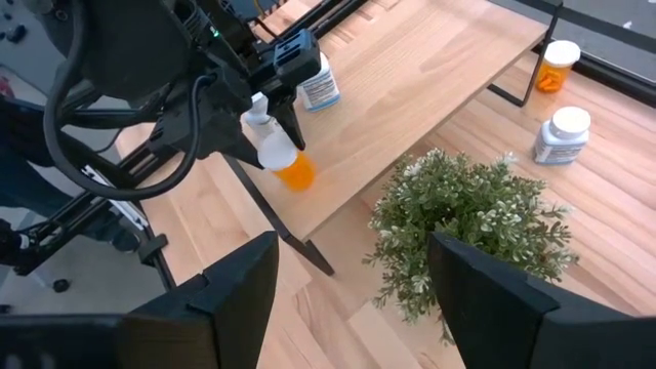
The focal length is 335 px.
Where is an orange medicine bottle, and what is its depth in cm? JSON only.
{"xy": [294, 169], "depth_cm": 37.0}
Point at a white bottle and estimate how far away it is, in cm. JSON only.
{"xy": [320, 87], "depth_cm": 42.3}
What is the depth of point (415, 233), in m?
0.308
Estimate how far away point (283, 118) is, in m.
0.324
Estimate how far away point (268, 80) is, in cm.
29.5
